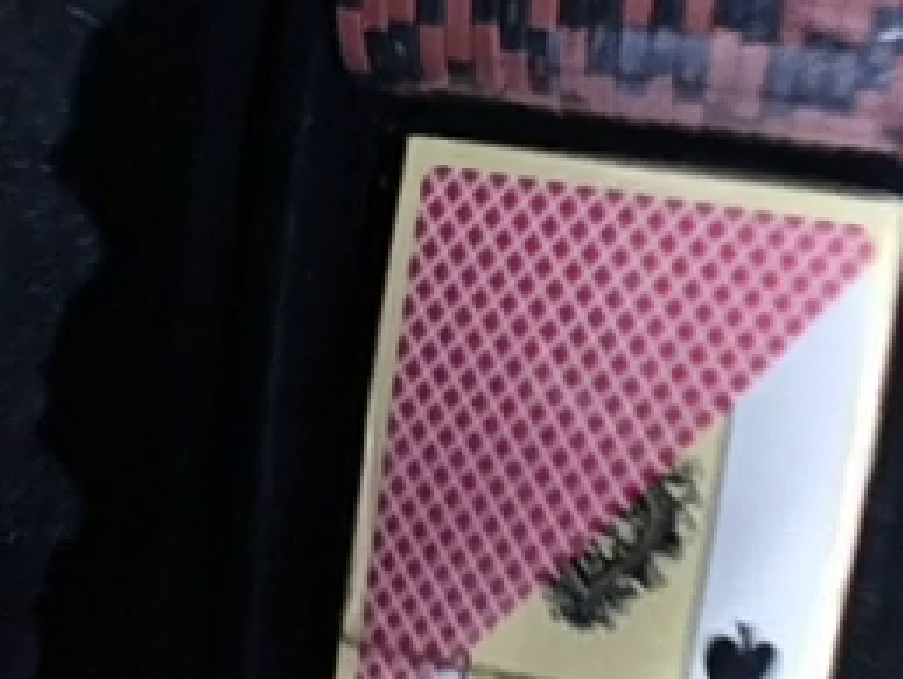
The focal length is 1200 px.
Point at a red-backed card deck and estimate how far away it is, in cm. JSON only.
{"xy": [628, 355], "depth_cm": 14.8}
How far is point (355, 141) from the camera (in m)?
0.149
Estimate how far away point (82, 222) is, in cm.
13.1
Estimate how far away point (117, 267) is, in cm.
13.6
